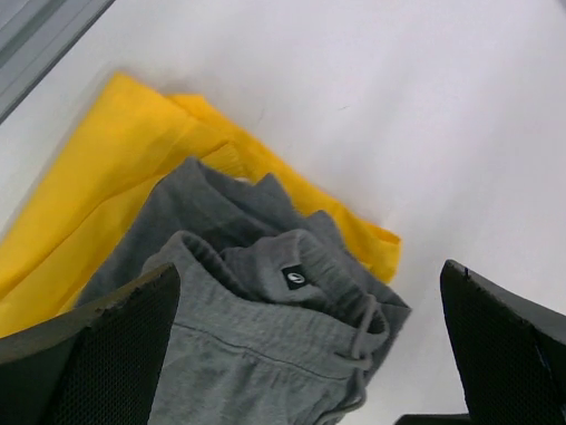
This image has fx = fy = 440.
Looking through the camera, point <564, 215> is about 55.1 centimeters away.
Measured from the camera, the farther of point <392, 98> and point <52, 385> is point <392, 98>.
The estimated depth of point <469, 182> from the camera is 49.0 centimeters.
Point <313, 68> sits 42.0 centimeters from the camera.
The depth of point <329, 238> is 34.4 centimeters.
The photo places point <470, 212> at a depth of 49.1 centimeters.
